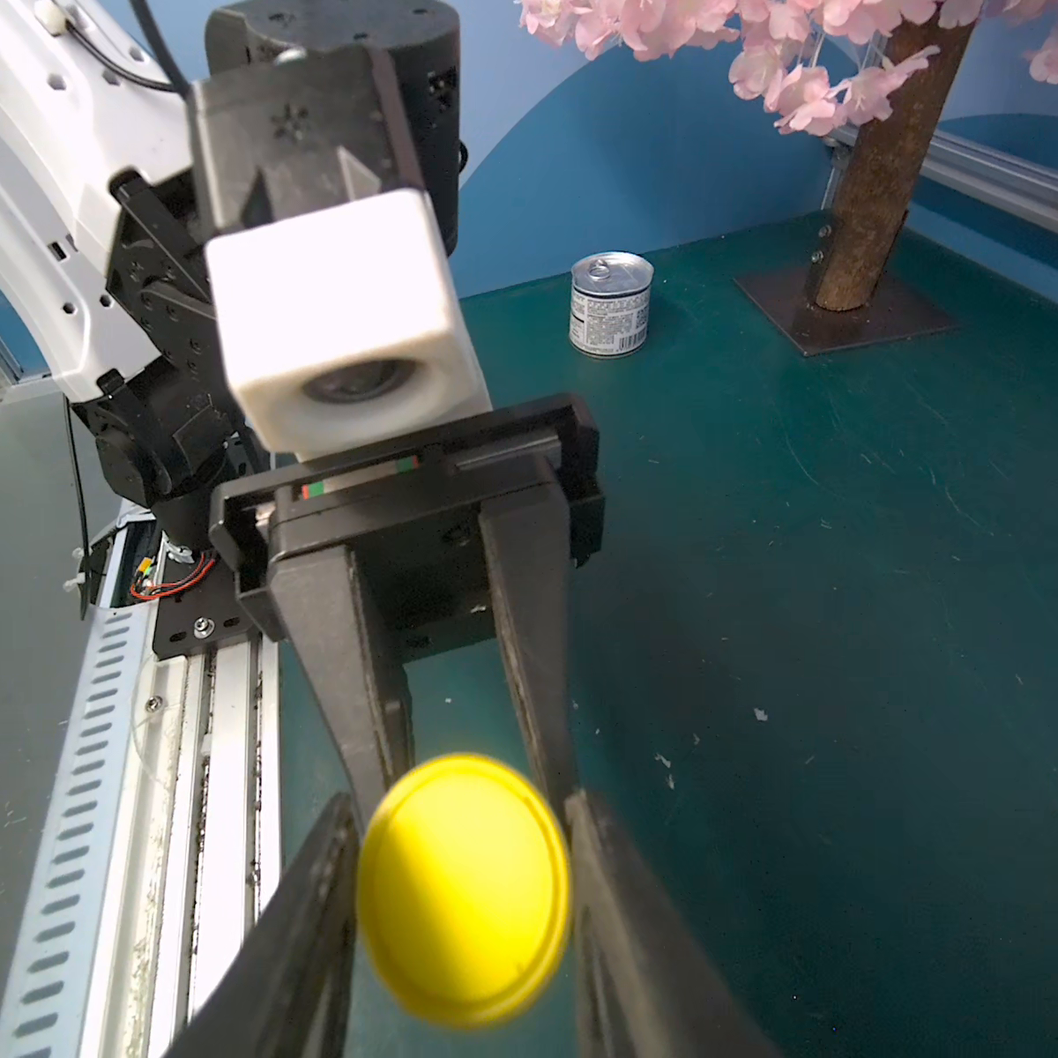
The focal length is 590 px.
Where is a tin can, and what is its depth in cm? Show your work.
Location: (613, 277)
Edge pixels: (609, 357), (613, 252)
Size in pixels = √((613 − 609)² + (357 − 252)²) = 105 px
Physical size ≈ 9.6 cm
Distance = focal length × physical size ÷ size in pixels = 590 × 9.6 ÷ 105 = 53.9 cm
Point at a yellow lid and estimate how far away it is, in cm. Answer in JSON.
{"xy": [460, 861], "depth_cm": 8.9}
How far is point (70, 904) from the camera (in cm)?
30.4
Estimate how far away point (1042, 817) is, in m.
0.279
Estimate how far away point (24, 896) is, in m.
0.309
